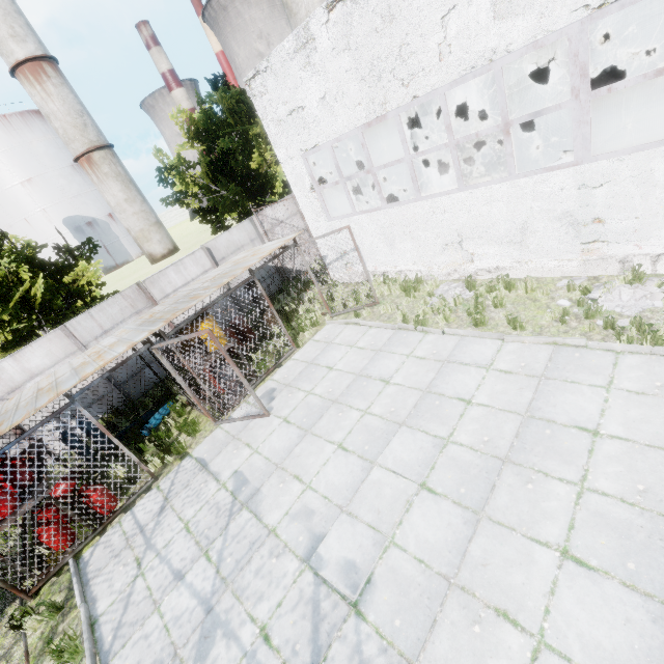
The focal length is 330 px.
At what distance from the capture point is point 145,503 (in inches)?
315

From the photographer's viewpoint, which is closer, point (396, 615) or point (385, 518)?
point (396, 615)

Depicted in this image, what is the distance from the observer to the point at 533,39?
639 cm

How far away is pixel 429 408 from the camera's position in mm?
6895

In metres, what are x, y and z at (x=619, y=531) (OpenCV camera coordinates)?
(3.55, 2.46, 4.10)

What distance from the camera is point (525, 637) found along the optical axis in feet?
12.1

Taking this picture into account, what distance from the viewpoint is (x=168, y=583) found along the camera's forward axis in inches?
236

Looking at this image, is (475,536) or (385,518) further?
(385,518)

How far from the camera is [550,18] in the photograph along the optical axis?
6094 mm

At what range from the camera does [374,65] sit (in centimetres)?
845

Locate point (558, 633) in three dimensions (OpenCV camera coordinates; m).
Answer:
(2.47, 3.28, 3.62)

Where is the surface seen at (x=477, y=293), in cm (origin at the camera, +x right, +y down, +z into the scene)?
(409, -109, 930)

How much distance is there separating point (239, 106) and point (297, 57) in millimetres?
8579

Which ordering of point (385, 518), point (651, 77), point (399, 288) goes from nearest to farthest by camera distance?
point (385, 518)
point (651, 77)
point (399, 288)

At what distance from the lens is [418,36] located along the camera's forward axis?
7.50 m

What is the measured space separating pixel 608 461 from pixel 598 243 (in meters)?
5.42

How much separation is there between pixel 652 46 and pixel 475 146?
501 cm

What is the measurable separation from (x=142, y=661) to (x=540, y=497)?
6479 mm

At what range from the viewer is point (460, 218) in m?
9.48

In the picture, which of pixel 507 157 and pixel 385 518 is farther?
pixel 507 157

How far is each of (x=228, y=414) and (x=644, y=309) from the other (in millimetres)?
10221

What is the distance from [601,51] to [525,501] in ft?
45.6

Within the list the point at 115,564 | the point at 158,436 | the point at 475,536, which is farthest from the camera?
the point at 158,436
